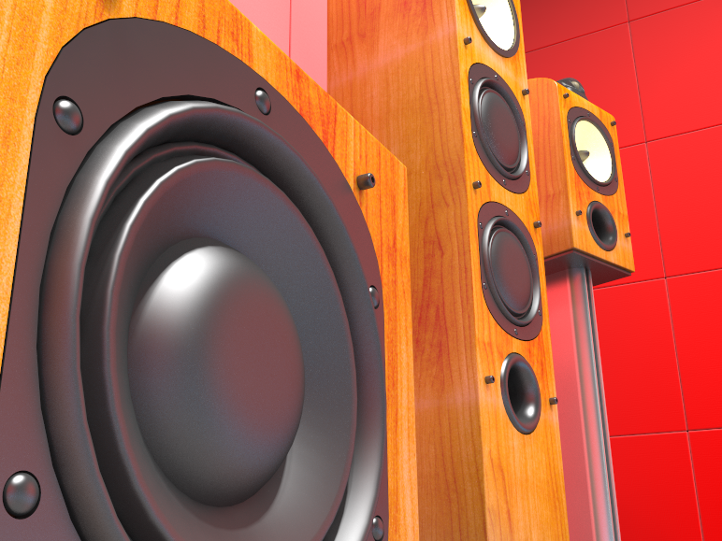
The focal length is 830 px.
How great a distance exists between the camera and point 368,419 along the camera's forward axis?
1.53ft

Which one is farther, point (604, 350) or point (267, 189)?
point (604, 350)

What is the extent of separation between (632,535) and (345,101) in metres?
1.91

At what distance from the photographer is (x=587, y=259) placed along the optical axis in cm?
155

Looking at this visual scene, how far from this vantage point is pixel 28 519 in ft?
0.83

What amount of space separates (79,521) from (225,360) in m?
0.10

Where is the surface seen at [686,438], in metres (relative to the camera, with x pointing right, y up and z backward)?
(1.00, -0.52, -2.57)

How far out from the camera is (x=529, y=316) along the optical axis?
1.09m

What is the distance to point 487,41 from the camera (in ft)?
3.88

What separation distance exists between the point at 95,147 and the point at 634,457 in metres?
2.58

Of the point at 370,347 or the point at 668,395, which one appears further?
the point at 668,395

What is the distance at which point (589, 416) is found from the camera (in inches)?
59.0

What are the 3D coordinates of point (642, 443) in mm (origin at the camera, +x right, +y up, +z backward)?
(882, -542, -2625)

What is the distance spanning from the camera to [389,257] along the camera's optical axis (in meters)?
0.53

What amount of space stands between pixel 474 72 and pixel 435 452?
20.2 inches

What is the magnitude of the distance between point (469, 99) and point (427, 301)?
0.92ft

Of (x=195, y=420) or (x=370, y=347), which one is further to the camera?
(x=370, y=347)

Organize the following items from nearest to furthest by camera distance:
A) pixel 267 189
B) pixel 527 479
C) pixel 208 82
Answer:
1. pixel 208 82
2. pixel 267 189
3. pixel 527 479

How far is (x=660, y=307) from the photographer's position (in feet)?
8.95

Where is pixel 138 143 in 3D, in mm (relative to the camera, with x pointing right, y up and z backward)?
(-86, 49, -319)

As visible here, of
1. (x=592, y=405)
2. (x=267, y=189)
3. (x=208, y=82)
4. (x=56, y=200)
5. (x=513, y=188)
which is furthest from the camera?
(x=592, y=405)

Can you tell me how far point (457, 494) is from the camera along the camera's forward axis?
93cm

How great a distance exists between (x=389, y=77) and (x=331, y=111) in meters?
0.70
